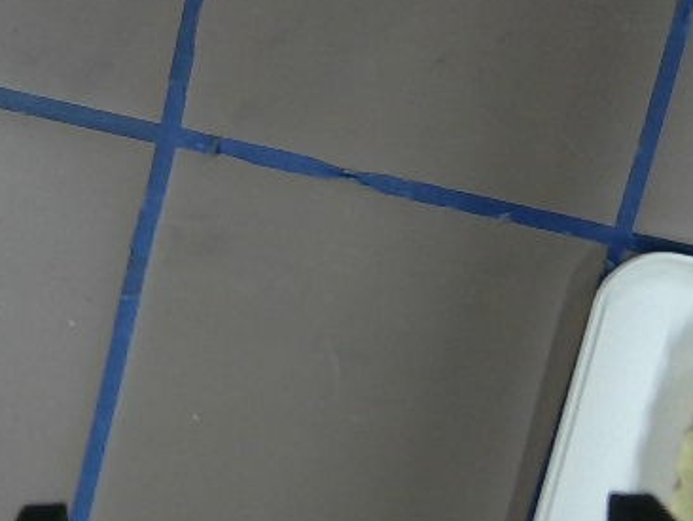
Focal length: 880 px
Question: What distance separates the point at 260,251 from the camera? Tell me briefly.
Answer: Depth: 18 in.

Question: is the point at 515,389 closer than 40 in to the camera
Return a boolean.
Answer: true

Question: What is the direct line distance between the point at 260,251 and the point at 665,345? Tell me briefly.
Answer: 9 in

